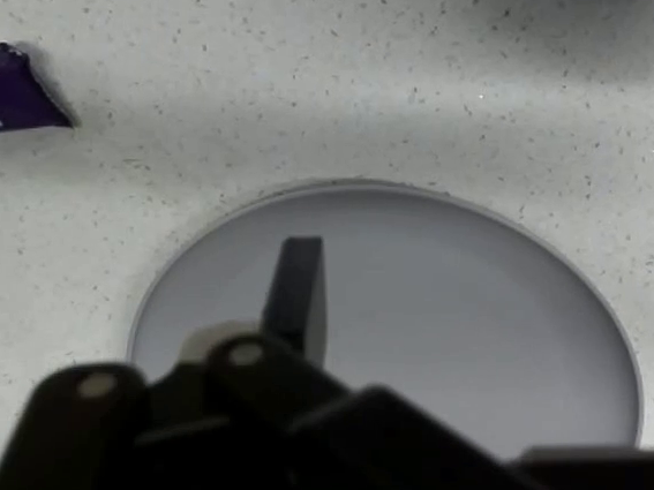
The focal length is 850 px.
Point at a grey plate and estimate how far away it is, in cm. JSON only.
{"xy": [474, 326], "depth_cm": 41.6}
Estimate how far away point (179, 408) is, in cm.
11.3
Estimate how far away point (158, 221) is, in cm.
41.7
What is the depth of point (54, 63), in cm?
38.4
